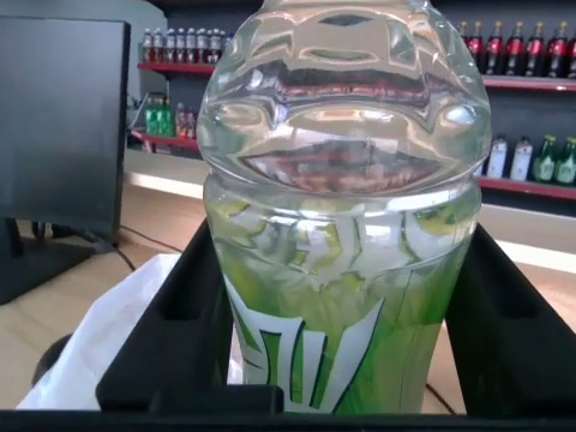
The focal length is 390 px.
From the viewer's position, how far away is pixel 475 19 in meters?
1.625

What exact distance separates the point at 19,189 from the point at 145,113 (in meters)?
1.699

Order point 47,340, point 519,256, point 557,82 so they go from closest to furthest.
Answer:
1. point 519,256
2. point 47,340
3. point 557,82

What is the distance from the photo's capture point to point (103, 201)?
553mm

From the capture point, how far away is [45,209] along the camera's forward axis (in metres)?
0.585

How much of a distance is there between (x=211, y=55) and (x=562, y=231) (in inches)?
76.86

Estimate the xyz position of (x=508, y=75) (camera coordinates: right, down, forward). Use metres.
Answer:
(0.922, -0.590, 1.584)

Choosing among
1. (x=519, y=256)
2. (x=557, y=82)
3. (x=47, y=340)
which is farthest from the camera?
(x=557, y=82)

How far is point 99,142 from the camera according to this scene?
545mm

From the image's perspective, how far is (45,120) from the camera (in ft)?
1.861

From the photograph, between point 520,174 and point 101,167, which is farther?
point 520,174

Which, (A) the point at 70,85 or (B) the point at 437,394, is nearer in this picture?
(B) the point at 437,394

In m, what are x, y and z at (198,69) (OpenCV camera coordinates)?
(-0.460, -0.762, 2.048)

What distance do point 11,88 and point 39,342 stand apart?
1.186ft

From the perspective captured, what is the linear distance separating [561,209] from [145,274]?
5.909 feet

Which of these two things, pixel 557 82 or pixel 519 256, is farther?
pixel 557 82

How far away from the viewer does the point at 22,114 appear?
0.577 m

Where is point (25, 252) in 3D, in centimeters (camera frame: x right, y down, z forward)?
(-45.2, 6.3, 69.5)

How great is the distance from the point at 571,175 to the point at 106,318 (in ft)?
5.976

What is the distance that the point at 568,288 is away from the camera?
0.451 m

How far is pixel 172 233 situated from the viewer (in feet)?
2.373

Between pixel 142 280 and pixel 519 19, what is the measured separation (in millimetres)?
1838

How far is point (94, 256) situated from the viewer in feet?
2.325
